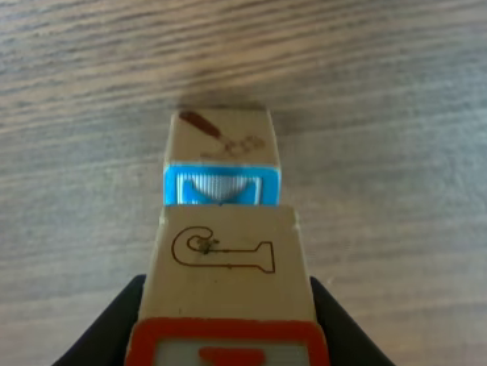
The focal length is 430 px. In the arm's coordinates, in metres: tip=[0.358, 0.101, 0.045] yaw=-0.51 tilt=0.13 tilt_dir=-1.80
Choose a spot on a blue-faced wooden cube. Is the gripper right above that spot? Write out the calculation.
Blue-faced wooden cube: at (221, 162)
Going straight down, the gripper lands at: (222, 158)
Offset right in the picture: about -0.001 m
Offset up in the picture: about 0.018 m
Picture right, in the arm's axes = (cos(yaw), sin(yaw)) = (cos(-0.51), sin(-0.51)) = (0.873, -0.488)
Picture up, in the arm's axes = (-sin(yaw), cos(yaw)) = (0.488, 0.873)
Move = offset right * picture right + offset up * picture up = -0.001 * (0.873, -0.488) + 0.018 * (0.488, 0.873) = (0.008, 0.016) m
New position = tip + move = (0.358, 0.101) + (0.008, 0.016) = (0.366, 0.117) m
Length of the move = sqrt(0.008^2 + 0.016^2) = 0.018 m
Lined up (within 0.02 m)? 0.018 < 0.02, so yes
